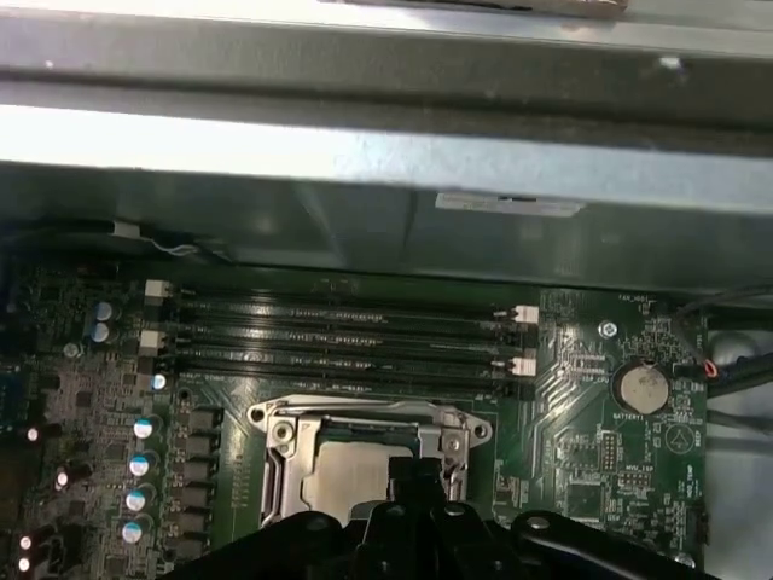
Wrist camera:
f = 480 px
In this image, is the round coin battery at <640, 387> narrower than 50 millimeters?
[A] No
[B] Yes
B
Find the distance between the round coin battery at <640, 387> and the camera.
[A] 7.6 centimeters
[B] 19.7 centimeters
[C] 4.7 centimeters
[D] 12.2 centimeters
B
